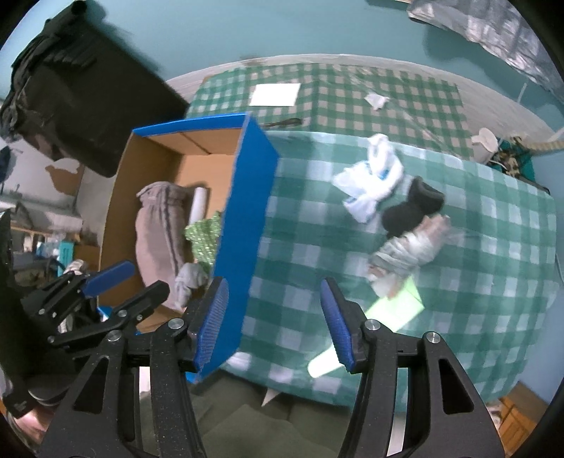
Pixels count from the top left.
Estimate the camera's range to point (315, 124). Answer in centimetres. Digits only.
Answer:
63.4
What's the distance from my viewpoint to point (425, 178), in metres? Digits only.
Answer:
0.240
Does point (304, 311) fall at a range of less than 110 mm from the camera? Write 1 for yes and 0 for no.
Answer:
0
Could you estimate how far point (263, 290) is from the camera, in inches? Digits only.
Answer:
11.4
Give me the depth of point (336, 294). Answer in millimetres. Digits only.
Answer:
100
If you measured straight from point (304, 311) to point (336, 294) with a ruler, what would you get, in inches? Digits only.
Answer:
7.3
